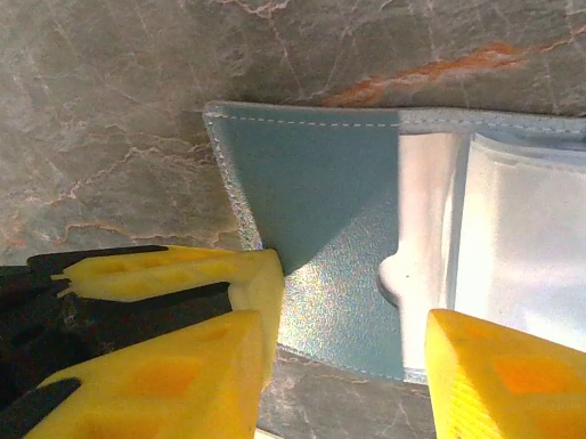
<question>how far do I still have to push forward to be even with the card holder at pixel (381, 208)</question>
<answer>approx. 4.0 cm</answer>
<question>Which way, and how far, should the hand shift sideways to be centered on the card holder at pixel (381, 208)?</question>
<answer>right 1.1 cm</answer>
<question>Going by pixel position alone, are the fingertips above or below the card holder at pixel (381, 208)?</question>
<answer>below</answer>
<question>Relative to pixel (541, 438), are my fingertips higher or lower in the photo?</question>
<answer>higher</answer>
